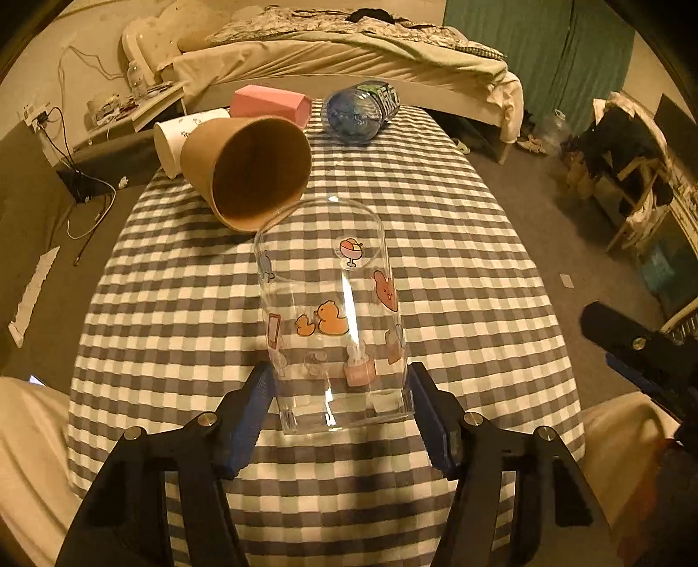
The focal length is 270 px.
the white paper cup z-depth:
202mm
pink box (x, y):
(x=270, y=105)
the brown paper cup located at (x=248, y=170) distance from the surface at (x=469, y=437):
260mm
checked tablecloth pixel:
(x=458, y=271)
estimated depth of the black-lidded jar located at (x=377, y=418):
not in frame
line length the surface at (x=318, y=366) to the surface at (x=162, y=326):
127mm
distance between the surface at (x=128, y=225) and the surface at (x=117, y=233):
453mm
